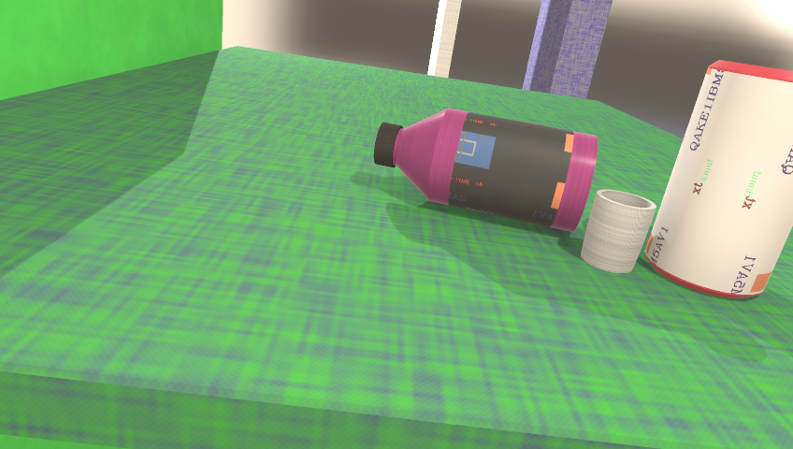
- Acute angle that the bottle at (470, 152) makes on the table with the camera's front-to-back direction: 80°
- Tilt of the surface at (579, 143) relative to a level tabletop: 27°
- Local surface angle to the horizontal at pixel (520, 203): 66°
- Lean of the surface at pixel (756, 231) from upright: 0°
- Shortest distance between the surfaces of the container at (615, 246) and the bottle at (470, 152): 0.7 centimeters
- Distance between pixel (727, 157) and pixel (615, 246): 7.2 centimeters
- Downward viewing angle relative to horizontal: 21°
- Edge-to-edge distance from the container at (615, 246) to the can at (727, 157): 0.9 centimeters
